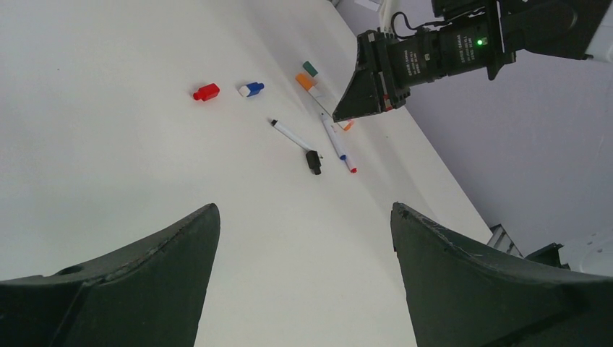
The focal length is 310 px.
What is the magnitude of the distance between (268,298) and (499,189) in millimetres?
629

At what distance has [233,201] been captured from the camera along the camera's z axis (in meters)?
0.318

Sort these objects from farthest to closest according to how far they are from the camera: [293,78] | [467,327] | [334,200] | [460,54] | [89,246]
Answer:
[293,78], [334,200], [460,54], [89,246], [467,327]

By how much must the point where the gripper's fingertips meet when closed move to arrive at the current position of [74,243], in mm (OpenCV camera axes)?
(-166, 32, 70)

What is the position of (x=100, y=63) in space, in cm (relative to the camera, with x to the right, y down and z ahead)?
(-20.8, -11.1, 30.8)

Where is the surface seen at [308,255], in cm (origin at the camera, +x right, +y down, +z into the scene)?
(0.0, 8.9, 34.0)

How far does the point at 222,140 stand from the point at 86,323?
0.303 metres

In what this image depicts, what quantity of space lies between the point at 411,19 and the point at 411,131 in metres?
0.287

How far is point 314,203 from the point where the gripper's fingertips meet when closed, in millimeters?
238

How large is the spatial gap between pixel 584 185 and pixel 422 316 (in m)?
0.700

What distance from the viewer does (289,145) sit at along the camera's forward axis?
0.417 meters

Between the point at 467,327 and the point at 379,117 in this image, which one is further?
the point at 379,117

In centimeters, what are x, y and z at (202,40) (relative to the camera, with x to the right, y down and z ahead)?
(-14.4, -18.3, 42.2)

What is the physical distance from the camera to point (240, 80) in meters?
0.426

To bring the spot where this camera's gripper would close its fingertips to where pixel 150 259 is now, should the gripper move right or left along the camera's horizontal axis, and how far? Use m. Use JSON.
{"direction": "left", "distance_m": 0.042}

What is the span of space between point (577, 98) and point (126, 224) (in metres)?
0.760

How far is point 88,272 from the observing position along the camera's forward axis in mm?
71

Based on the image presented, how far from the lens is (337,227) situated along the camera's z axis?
0.390m

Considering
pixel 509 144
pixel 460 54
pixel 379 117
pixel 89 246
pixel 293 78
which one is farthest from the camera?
pixel 509 144

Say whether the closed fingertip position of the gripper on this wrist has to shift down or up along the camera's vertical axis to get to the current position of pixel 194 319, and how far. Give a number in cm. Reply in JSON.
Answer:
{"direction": "down", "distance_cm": 3.7}

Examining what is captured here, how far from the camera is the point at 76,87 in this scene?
28.1cm

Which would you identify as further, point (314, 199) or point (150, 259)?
point (314, 199)

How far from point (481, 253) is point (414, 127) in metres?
0.669

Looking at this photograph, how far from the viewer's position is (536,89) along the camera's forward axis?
0.621 metres

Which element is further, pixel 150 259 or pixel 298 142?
pixel 298 142

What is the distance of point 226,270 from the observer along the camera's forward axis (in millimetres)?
277

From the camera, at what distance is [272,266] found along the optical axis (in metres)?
0.306
